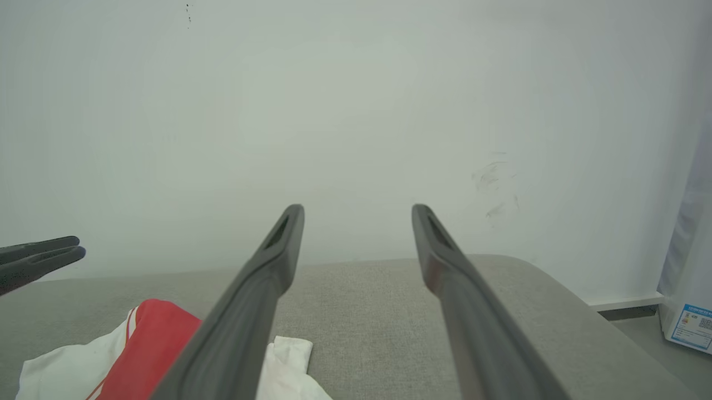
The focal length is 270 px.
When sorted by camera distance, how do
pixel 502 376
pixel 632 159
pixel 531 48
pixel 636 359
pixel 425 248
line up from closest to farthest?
pixel 502 376, pixel 425 248, pixel 636 359, pixel 531 48, pixel 632 159

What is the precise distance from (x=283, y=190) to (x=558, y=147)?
25.83 inches

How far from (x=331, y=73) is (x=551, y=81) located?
0.49 metres

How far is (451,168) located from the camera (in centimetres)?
63.8

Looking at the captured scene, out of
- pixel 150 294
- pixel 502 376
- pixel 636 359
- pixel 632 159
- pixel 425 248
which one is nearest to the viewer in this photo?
pixel 502 376

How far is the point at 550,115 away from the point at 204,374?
2.509 feet

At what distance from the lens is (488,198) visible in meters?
0.66

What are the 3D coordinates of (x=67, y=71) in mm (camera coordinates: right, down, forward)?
(-650, -287, 574)

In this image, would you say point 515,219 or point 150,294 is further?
point 515,219

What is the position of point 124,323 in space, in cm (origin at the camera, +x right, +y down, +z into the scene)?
(-32.2, 17.4, 36.4)

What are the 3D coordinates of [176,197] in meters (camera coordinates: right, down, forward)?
(-0.433, -0.003, 0.648)

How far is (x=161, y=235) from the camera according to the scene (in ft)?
2.21

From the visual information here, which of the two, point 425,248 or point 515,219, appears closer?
point 425,248

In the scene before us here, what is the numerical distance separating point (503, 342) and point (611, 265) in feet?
3.09

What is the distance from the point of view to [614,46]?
0.56 metres

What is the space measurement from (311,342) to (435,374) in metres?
0.14

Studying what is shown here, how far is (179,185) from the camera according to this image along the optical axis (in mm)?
641

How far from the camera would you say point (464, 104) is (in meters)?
0.60

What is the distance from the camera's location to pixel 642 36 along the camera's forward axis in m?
0.56

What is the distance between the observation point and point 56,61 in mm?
568

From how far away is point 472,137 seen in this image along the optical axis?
62.0cm

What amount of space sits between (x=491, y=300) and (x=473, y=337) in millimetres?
11

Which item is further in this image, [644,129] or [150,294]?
[644,129]
